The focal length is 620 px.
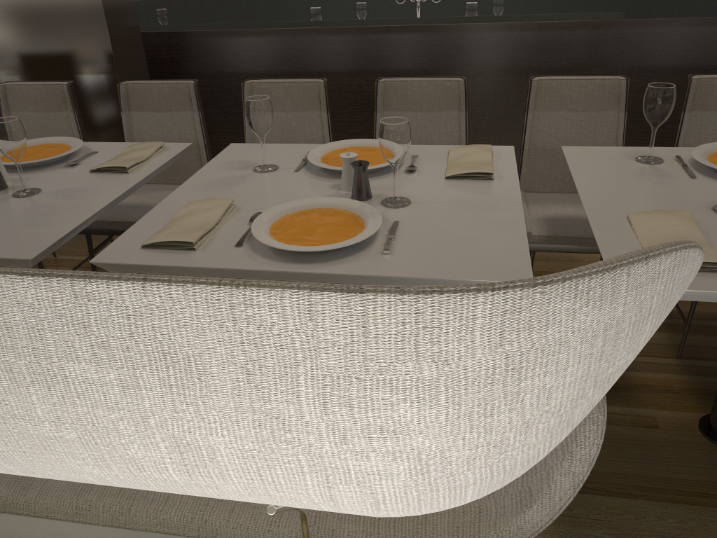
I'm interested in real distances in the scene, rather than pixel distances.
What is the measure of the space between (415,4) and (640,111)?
104 inches

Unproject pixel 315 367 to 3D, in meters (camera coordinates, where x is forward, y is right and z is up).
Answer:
(0.66, -0.05, -0.13)

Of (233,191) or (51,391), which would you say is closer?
(51,391)

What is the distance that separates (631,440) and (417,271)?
1.05 metres

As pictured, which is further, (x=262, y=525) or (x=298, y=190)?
(x=298, y=190)

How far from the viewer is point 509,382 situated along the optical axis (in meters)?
0.66

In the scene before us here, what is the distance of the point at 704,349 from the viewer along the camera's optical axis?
228 cm

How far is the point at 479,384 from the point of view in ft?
2.14

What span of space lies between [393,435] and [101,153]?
1909 mm

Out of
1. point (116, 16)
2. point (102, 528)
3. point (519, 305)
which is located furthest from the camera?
point (116, 16)

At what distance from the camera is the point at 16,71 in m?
3.24

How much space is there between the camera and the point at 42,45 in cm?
315

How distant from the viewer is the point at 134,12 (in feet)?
10.8

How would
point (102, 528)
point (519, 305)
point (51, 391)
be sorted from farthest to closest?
point (102, 528), point (51, 391), point (519, 305)

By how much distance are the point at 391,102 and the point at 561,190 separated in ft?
2.53

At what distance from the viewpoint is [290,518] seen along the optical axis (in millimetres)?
1169

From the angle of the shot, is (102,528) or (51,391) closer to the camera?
(51,391)

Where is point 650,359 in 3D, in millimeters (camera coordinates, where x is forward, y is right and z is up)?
(2240, 1056, -421)

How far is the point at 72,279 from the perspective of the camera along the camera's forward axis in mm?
673

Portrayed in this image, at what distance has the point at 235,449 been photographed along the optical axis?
28.9 inches

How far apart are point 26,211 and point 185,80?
3.57 ft

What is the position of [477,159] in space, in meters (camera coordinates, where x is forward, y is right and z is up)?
(1.94, 0.37, 0.26)

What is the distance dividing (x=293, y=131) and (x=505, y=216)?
4.16 ft
